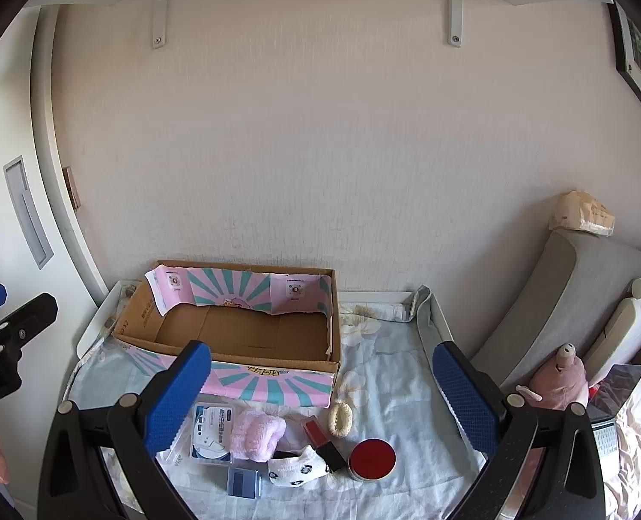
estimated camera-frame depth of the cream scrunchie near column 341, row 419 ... 32.1cm
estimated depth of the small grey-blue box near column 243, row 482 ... 22.1cm
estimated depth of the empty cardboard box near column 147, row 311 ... 35.2cm
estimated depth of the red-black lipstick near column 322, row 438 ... 28.4cm
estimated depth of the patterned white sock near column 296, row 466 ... 23.4cm
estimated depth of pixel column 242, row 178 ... 29.9cm
